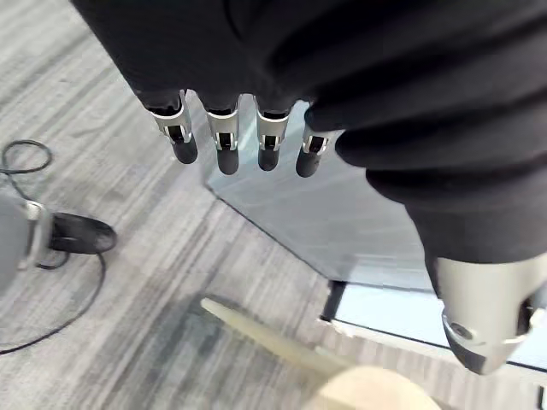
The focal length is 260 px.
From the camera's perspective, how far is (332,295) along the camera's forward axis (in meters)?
0.835

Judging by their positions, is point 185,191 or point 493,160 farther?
point 185,191

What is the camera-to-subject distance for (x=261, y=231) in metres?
0.730

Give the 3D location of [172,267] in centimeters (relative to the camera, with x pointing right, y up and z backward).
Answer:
(-24.3, -12.5, -58.6)

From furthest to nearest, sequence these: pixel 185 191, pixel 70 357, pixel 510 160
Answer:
pixel 185 191, pixel 70 357, pixel 510 160

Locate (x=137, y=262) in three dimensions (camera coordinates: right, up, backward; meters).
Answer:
(-0.304, -0.107, -0.553)

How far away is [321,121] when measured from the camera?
0.080 m

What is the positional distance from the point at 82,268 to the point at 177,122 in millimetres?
522

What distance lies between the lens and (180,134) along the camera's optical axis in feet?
0.458

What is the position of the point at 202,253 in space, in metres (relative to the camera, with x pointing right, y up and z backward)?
(-0.187, -0.100, -0.630)

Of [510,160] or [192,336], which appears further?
[192,336]

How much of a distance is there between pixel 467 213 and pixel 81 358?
64.9 centimetres

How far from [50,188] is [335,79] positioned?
627 mm

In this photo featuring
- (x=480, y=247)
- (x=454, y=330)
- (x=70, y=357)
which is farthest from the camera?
(x=70, y=357)

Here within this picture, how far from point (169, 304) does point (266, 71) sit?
1.986 ft

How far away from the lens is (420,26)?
4.6 centimetres

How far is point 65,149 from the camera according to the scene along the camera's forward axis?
518mm

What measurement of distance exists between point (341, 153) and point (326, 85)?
2.9 centimetres

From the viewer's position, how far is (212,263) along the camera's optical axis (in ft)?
2.095

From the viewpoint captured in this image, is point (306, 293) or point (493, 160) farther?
point (306, 293)

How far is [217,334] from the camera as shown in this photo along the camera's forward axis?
0.617 meters

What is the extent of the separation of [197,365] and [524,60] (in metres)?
0.693

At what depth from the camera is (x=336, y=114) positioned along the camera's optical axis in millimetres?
72
